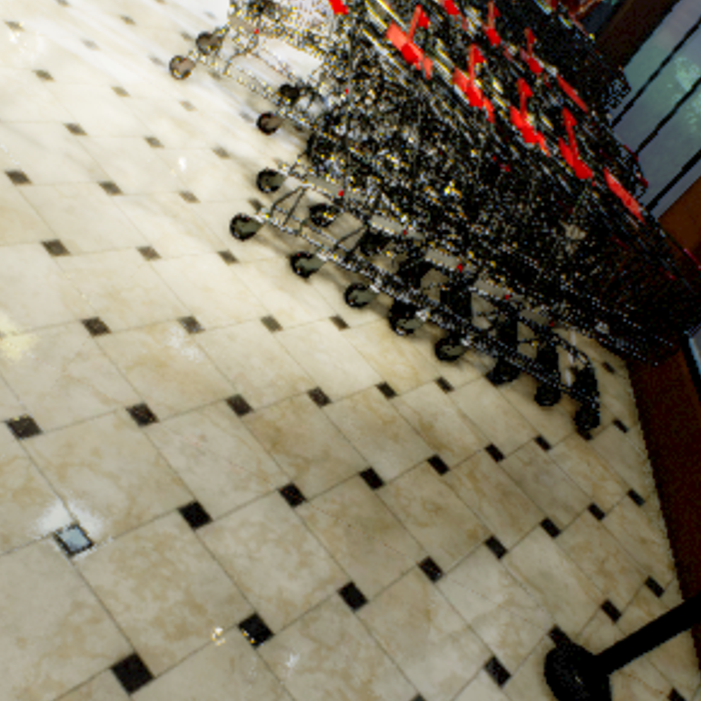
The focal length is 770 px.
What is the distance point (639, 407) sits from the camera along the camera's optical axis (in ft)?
16.6

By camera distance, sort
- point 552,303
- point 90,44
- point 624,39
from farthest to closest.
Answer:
1. point 624,39
2. point 90,44
3. point 552,303

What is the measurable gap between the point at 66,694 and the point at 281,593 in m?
0.81

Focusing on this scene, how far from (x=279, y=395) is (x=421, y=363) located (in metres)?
1.05

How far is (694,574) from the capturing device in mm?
3813

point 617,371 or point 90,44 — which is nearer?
point 90,44

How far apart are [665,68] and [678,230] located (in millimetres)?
3673

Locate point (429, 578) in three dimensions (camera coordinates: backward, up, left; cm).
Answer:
(-292, -89, -29)

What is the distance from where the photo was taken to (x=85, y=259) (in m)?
3.18

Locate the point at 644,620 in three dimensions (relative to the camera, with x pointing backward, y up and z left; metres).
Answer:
(-3.48, -1.24, -1.31)

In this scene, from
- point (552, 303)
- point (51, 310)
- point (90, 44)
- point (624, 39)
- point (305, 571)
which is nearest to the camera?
point (305, 571)

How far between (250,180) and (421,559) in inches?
96.5

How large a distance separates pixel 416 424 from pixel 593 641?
3.94 feet

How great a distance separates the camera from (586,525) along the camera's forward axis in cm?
378

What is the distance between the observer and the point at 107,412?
264 cm

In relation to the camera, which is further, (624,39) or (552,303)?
(624,39)

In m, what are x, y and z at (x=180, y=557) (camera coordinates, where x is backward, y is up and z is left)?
(-2.36, -0.67, 0.55)

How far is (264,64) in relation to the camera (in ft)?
19.2

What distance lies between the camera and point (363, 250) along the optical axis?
179 inches

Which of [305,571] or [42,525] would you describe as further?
[305,571]

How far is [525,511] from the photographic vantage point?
359 cm

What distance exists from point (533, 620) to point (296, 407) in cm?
129

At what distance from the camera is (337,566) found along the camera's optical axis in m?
2.70
